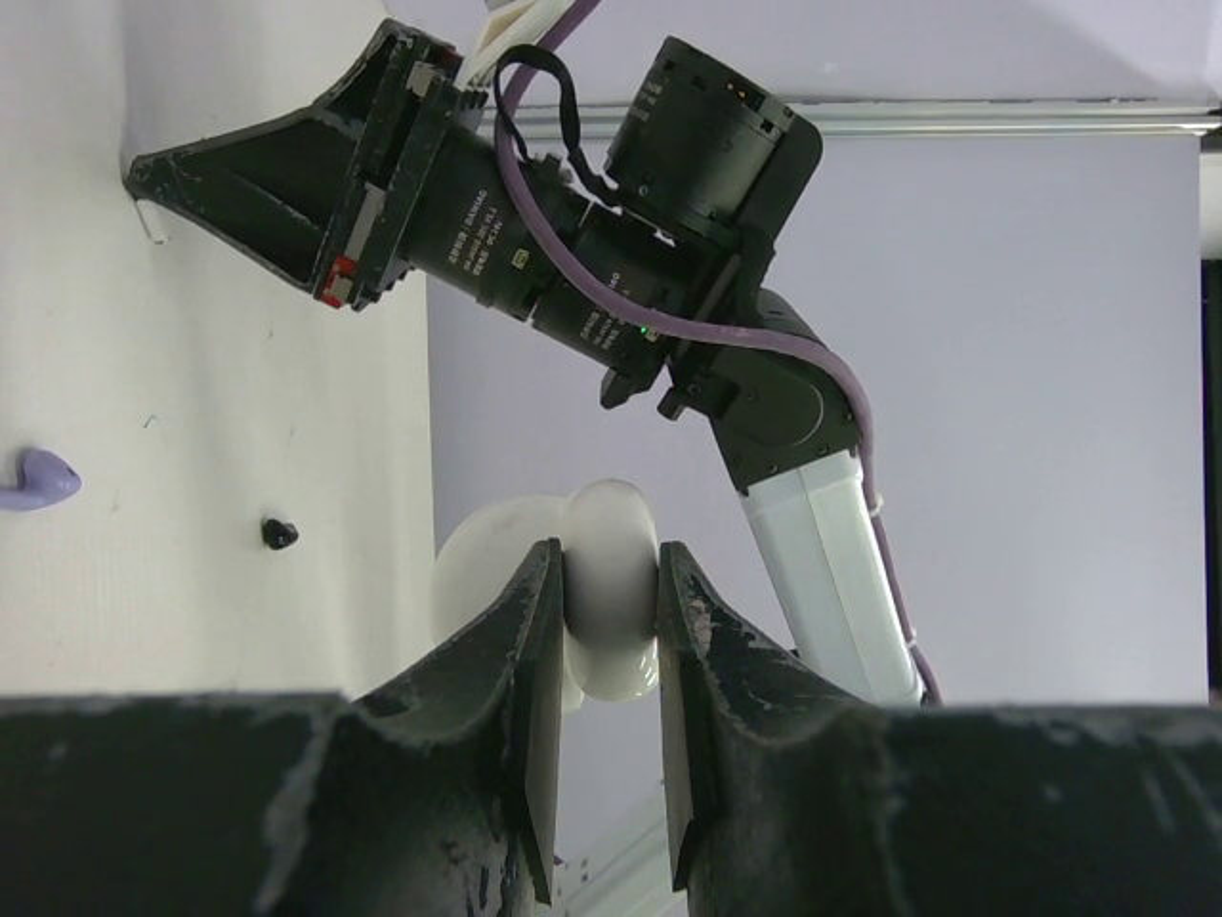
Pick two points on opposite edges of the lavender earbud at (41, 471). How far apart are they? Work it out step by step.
Physical span ≈ 1.7 cm
Endpoints: (41, 449), (41, 507)
Span in the image = 507 − 449 = 58 px
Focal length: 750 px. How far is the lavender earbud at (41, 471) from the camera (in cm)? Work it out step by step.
Distance from the camera = focal length × physical span / span in the image = 750 × 1.7 / 58 = 22.0 cm
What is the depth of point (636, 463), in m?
0.869
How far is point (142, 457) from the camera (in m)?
0.282
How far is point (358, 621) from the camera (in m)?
0.529
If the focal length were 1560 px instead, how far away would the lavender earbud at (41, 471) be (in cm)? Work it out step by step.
Distance from the camera = focal length × physical span / span in the image = 1560 × 1.7 / 58 = 45.7 cm
